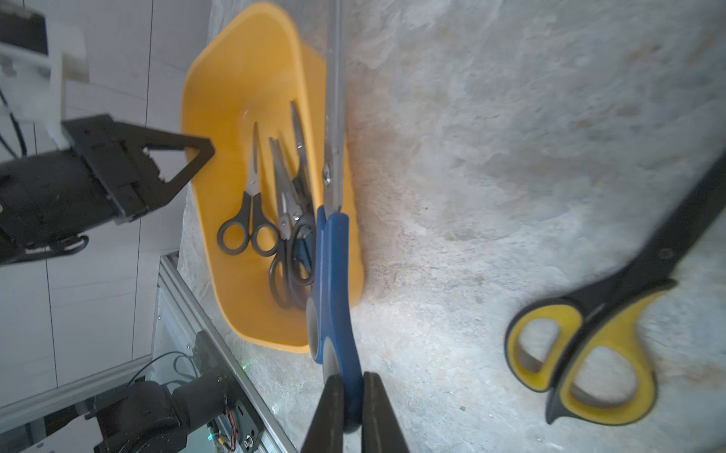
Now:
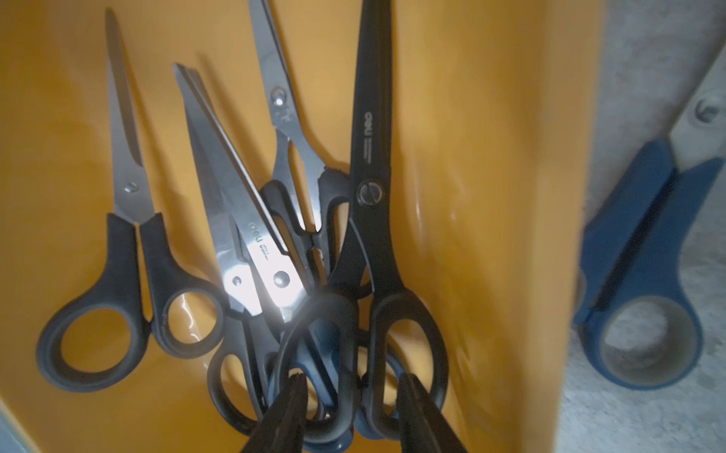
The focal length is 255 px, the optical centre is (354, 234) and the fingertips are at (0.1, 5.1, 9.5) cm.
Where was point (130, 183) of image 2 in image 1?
[252, 180]
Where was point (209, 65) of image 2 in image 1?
[282, 137]
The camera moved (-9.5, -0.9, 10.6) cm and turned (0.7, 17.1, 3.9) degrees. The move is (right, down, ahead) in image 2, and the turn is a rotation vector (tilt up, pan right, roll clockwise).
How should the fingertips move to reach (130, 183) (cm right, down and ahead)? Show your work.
Same point in image 1: (252, 180)
Lens distortion: small, but non-square pixels can throw off triangulation
Depth ~ 11.3 cm
Right of the camera ~ -10.0 cm
Down from the camera ~ -2.1 cm
Offset = (right, down, depth) - fingertips = (-10.0, -2.1, 11.3) - (0.1, 5.1, 9.5) = (-10.1, -7.2, 1.8) cm
Between the fingers? no
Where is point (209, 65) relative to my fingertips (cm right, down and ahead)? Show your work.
Same point in image 1: (282, 137)
Lens distortion: small
With the camera's turn undone = (282, 137) rotated by (-0.7, -17.1, -3.9) degrees = (182, 135)
Parallax in y = 135 - 65 = 70 px
Pixels from centre = 135 - 234 = -99 px
Depth = (focal length * move down - pixels from centre * move ahead) / parallax = (255 * (-0.9) - (-99) * 10.6) / 70 = (-229.5 - (-1049.4)) / 70 = 819.9 / 70 = 11.7 cm
Right of the camera ~ -6.7 cm
Down from the camera ~ -7.3 cm
Offset = (right, down, depth) - fingertips = (-6.7, -7.3, 11.7) - (0.1, 5.1, 9.5) = (-6.8, -12.4, 2.2) cm
Between the fingers? no
